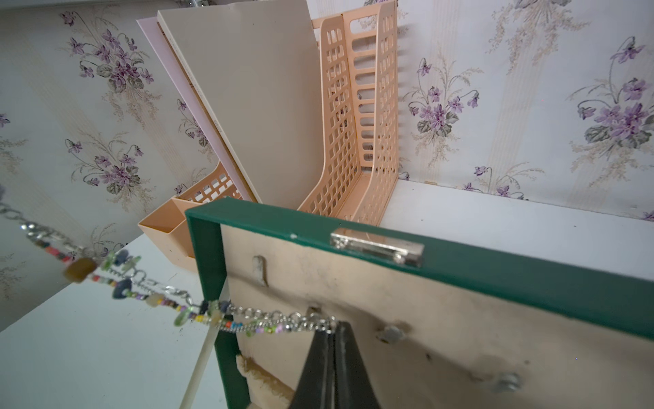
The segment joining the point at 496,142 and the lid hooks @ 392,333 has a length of forty-one centimetres.
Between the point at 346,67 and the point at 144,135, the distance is forty-seven centimetres.
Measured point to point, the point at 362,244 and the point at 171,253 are forty centimetres apart.
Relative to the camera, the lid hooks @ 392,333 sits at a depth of eleven centimetres.
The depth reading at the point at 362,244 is eight centimetres.
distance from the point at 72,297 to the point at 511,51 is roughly seventy-nine centimetres
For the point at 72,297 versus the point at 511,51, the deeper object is the point at 72,297.
